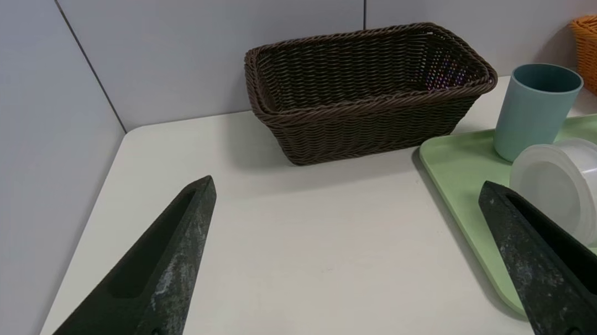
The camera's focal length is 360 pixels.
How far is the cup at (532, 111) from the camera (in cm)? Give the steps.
True size ≈ 6.8 cm
Edges: (505, 97), (560, 126)
Size in the image = √((560 − 505)² + (126 − 97)²) = 62 px
Distance from the camera = focal length × true size ÷ size in the image = 360 × 6.8 ÷ 62 = 39.5 cm
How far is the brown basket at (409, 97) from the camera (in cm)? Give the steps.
True size ≈ 29.2 cm
Edges: (252, 109), (494, 71)
Size in the image = √((494 − 252)² + (109 − 71)²) = 245 px
Distance from the camera = focal length × true size ÷ size in the image = 360 × 29.2 ÷ 245 = 42.9 cm
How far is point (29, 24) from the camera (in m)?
0.390
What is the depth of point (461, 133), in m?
0.513
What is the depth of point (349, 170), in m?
0.467
